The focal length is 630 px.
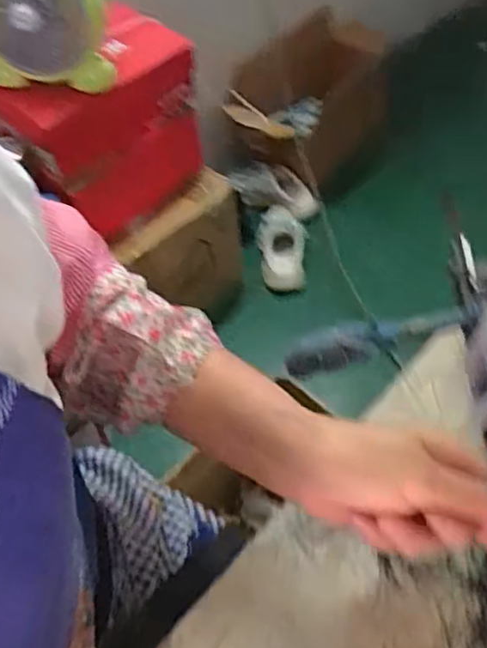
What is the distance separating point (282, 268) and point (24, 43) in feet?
2.355

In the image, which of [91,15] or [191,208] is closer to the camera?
[91,15]

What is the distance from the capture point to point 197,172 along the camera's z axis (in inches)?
48.43

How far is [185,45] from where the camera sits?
43.37 inches

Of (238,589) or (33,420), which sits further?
(238,589)

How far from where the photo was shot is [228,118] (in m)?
1.457

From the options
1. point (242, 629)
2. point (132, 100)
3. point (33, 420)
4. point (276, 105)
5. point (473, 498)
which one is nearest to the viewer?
point (33, 420)

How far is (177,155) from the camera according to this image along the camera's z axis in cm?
119.3

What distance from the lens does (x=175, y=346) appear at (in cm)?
38.9

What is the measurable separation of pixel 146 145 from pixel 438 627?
0.968 metres

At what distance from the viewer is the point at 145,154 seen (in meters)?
1.167

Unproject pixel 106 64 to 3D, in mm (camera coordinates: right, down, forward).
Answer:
(-220, -416, 1003)

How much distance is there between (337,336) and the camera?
0.425m

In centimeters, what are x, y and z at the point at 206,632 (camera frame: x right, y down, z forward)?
(-2.3, 19.3, 40.2)

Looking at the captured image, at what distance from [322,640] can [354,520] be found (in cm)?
9.2

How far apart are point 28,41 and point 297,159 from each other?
2.357 ft

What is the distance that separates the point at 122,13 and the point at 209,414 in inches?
38.44

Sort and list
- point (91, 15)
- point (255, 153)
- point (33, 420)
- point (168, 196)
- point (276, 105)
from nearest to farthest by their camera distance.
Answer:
point (33, 420)
point (91, 15)
point (168, 196)
point (255, 153)
point (276, 105)

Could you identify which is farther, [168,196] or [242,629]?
[168,196]

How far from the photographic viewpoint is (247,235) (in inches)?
58.29

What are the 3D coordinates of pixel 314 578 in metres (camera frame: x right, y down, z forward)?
(0.046, 0.165, 0.417)

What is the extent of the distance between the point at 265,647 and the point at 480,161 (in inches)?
58.35

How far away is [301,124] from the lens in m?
1.712
